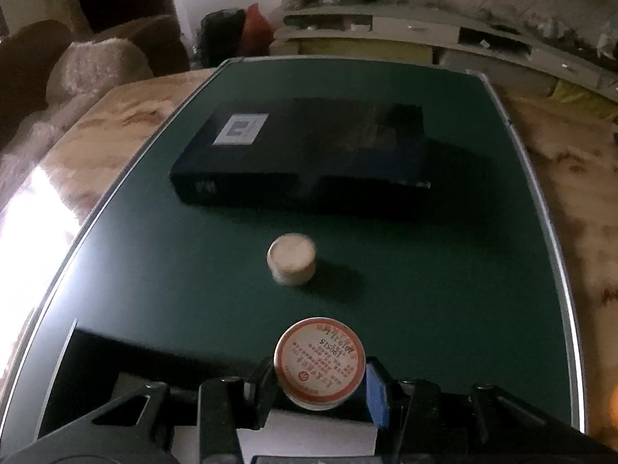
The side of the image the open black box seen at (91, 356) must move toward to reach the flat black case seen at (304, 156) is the right.
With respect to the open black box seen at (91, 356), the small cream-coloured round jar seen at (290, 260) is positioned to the right in the frame.
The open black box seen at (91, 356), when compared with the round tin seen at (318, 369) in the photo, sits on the left.
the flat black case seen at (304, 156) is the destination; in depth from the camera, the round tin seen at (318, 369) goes farther
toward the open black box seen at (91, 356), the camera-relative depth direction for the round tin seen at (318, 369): farther
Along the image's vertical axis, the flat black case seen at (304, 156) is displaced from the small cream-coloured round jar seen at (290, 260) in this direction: up.
